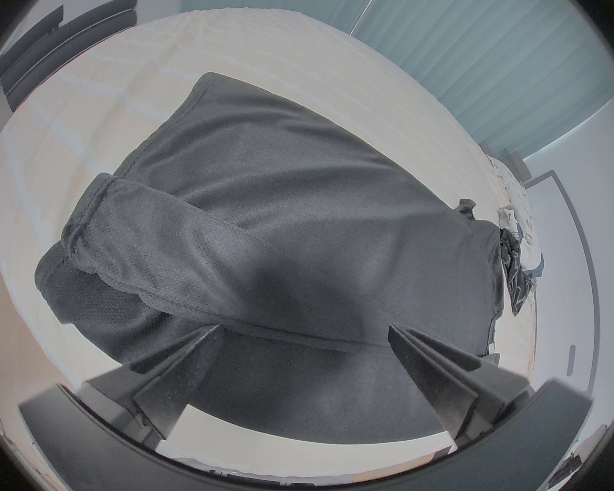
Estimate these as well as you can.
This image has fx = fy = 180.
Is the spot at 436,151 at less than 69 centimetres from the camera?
yes
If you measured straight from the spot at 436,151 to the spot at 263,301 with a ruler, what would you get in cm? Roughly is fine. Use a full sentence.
Taking depth into account, the spot at 436,151 and the spot at 263,301 are 46 centimetres apart.
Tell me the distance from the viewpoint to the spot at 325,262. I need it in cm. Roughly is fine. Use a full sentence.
The camera is separated from the spot at 325,262 by 13 centimetres.
